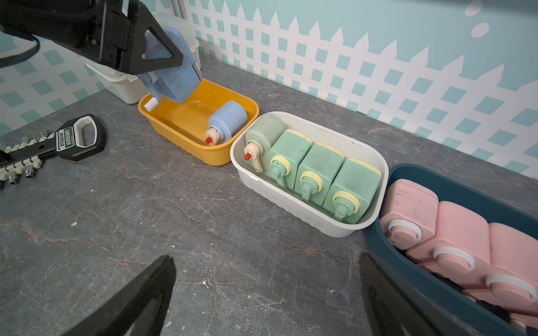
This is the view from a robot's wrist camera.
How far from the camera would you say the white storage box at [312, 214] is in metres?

Approximately 0.263 m.

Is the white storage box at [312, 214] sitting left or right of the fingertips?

From what I can see, right.

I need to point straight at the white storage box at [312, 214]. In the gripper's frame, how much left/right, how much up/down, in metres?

It's 0.065 m right and 0.090 m down in the gripper's frame.

